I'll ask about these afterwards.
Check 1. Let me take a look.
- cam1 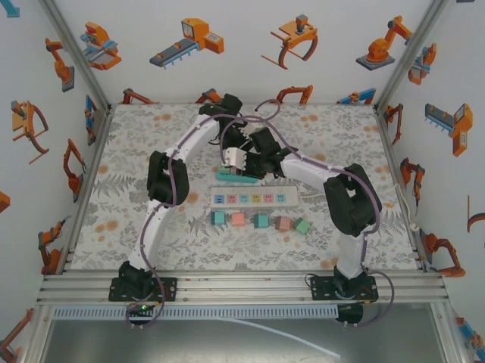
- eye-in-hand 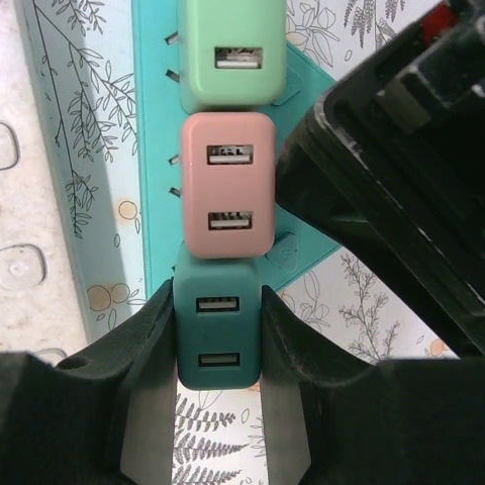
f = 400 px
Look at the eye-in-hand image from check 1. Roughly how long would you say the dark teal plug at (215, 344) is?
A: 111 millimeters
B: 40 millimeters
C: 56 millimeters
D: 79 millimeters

B

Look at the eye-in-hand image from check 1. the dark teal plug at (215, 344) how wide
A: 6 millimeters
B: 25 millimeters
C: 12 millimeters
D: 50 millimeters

B

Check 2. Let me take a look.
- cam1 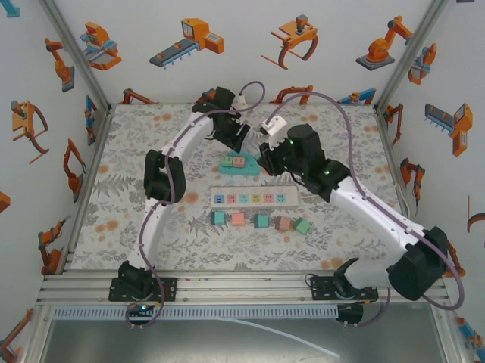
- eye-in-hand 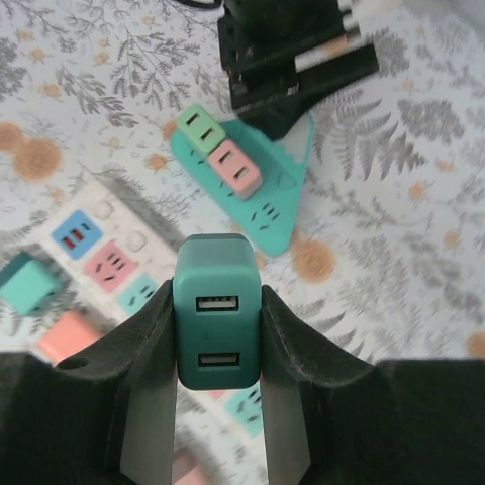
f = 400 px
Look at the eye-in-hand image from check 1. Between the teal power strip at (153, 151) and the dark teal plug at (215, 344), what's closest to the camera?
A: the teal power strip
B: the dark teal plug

B

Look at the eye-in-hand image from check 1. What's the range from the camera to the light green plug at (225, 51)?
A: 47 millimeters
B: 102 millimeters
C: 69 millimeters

B

